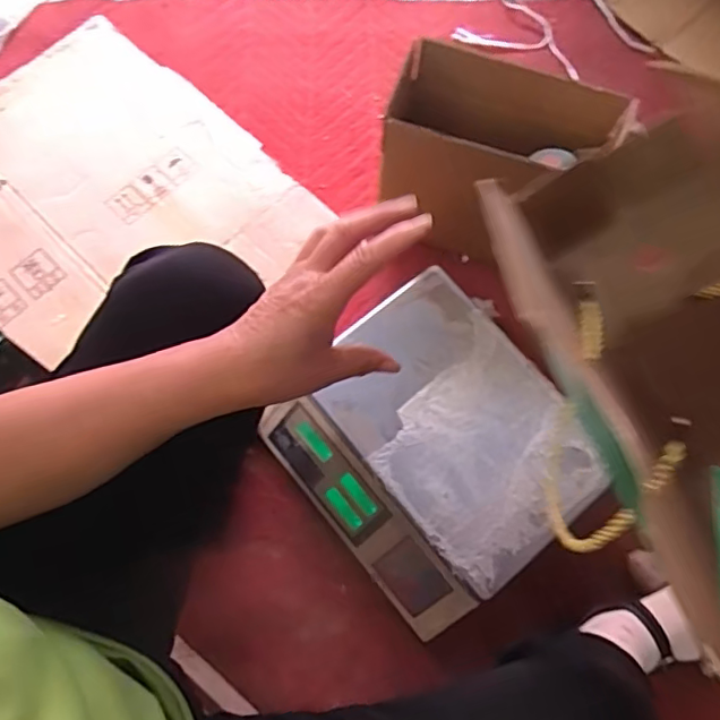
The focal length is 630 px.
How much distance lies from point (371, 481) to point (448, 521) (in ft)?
0.317

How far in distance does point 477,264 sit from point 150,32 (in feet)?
2.233

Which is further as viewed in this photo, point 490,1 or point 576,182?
point 490,1

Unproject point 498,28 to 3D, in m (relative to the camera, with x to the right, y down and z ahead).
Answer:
(0.238, -0.567, 1.078)

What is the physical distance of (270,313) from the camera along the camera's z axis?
1.214 ft

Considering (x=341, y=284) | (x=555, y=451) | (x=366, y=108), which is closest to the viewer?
(x=341, y=284)

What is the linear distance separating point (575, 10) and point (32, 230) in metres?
0.964

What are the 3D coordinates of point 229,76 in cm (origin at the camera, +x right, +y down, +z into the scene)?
(-21.0, -45.6, 101.1)

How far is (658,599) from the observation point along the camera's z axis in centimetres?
68.5

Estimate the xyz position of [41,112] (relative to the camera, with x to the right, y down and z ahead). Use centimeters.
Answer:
(-50.2, -38.9, 99.0)

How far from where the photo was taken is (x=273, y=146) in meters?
0.990

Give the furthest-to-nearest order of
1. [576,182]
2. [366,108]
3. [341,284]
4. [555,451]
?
1. [366,108]
2. [555,451]
3. [576,182]
4. [341,284]

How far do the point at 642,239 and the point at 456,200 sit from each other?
1.194ft

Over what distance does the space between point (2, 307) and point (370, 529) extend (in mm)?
602

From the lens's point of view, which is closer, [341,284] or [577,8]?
[341,284]

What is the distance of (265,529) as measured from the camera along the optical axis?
31.40 inches

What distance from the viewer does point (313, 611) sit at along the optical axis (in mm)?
751

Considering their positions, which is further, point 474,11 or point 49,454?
point 474,11

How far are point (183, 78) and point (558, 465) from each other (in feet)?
2.715

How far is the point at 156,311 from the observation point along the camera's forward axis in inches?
18.32

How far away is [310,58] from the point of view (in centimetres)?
103.1

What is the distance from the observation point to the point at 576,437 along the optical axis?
735mm

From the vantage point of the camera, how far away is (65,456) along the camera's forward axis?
0.372 m
